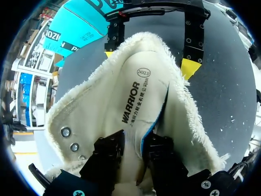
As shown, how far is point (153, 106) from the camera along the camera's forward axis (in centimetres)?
9.0

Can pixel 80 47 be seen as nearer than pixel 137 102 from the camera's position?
No

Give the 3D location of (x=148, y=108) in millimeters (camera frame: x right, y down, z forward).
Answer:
(17, 8, 92)

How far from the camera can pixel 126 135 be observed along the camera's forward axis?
9.8 centimetres

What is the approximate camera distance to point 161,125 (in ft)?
0.292

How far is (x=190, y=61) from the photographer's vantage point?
64mm

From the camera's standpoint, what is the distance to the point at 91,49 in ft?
0.611

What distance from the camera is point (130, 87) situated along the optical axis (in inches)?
3.91

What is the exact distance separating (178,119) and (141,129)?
0.134 ft

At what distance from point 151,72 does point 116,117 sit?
0.217ft

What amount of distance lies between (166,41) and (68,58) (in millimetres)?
381

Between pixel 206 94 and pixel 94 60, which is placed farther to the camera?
pixel 94 60

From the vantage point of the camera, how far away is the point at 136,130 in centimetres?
9.3

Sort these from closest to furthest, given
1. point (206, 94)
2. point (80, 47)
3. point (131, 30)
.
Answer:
point (206, 94)
point (131, 30)
point (80, 47)

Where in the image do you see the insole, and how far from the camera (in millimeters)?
[134,102], 98 millimeters

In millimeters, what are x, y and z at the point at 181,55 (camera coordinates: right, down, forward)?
(69, -65, 98)

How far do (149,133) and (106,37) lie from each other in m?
0.223

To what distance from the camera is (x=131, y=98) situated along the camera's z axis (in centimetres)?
9.9
